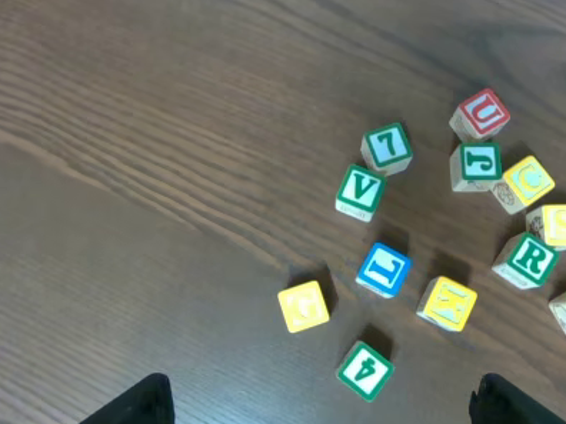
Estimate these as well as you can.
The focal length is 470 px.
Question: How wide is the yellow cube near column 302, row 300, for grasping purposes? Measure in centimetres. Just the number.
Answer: 2.9

